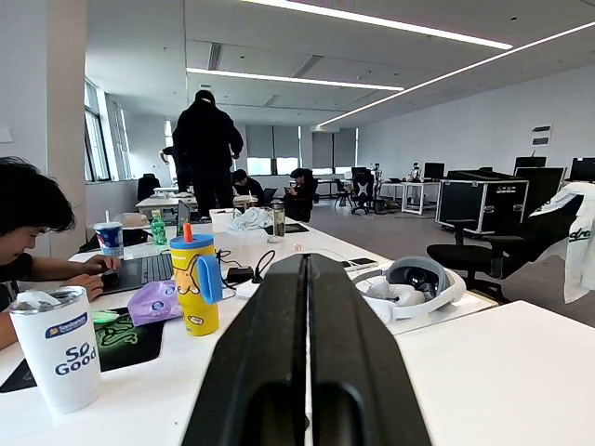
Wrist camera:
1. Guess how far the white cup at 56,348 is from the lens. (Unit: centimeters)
37.6 centimeters
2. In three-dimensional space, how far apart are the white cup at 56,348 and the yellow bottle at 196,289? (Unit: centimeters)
23.1 centimeters
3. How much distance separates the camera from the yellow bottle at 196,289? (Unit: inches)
22.5 inches
